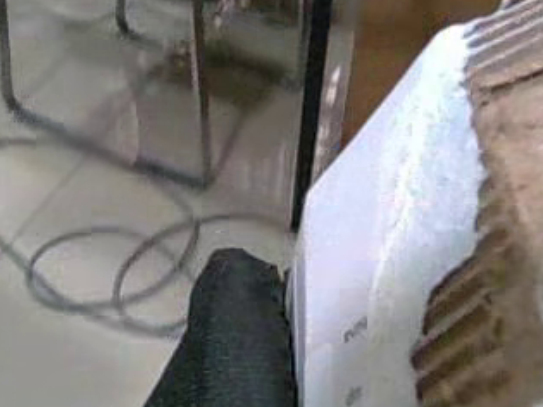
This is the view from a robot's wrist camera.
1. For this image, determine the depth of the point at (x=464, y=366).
6.0 centimeters
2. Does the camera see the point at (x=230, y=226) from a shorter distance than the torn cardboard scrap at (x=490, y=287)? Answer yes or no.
No
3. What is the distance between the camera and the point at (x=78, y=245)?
107.1 centimeters
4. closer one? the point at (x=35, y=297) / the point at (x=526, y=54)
The point at (x=526, y=54)
